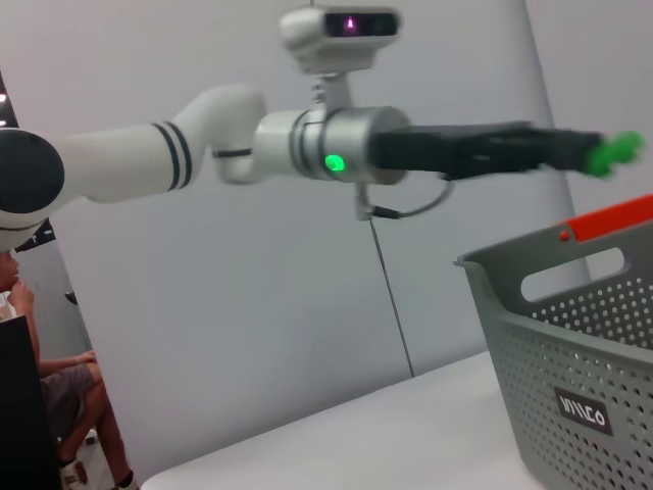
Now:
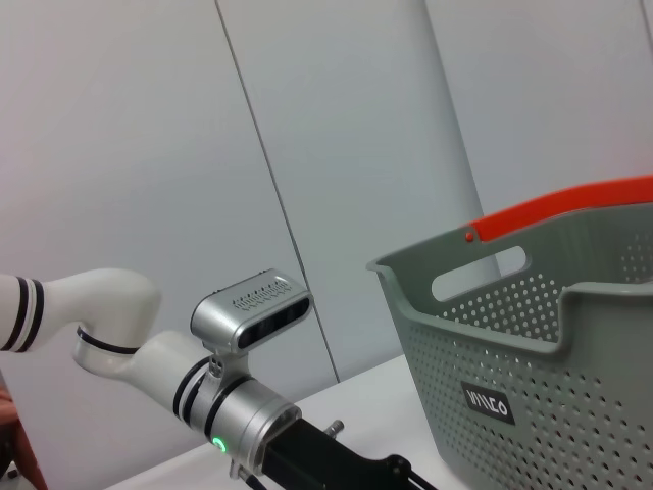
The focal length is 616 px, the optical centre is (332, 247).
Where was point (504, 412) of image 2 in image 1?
[601, 422]
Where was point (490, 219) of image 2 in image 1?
[587, 218]
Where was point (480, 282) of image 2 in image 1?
[572, 284]
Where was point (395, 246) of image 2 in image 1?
[479, 242]
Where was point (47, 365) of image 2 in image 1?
[136, 342]
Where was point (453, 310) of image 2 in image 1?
[543, 312]
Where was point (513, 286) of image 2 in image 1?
[609, 289]
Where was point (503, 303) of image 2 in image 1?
[597, 307]
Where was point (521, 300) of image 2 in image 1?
[617, 305]
